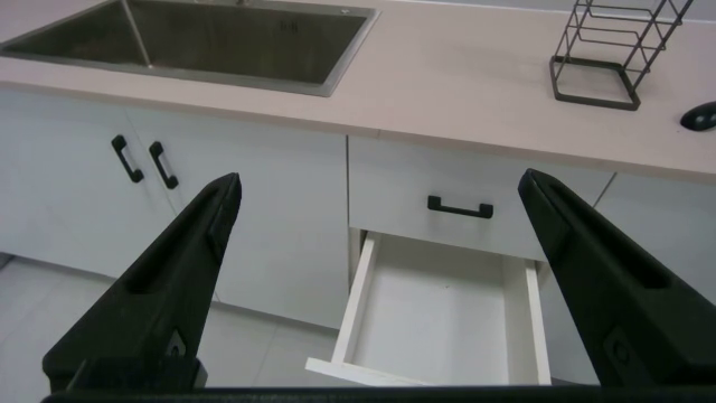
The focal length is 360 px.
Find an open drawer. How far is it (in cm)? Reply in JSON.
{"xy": [448, 325], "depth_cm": 74.2}
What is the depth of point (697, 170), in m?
0.453
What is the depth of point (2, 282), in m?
1.145
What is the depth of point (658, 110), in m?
0.559
